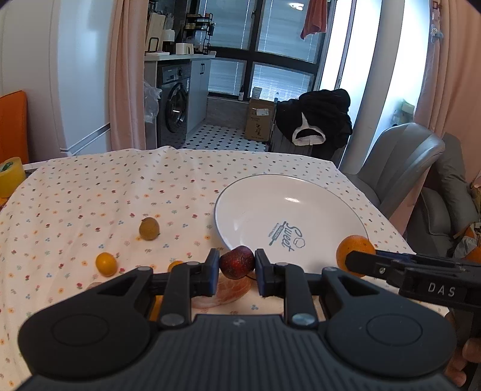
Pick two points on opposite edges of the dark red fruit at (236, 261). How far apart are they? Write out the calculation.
Actual size ≈ 1.8 cm
Opposite edges: (230, 250), (244, 276)
Apparent size = √((244 − 230)² + (276 − 250)²) = 30 px
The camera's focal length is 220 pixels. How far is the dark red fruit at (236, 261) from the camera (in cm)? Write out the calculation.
Depth = focal length × actual size / apparent size = 220 × 1.8 / 30 = 13.2 cm
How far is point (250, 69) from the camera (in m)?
2.334
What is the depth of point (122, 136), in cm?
104.3
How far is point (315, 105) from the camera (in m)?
1.052
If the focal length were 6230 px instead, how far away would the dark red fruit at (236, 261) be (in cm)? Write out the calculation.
Depth = focal length × actual size / apparent size = 6230 × 1.8 / 30 = 373.8 cm
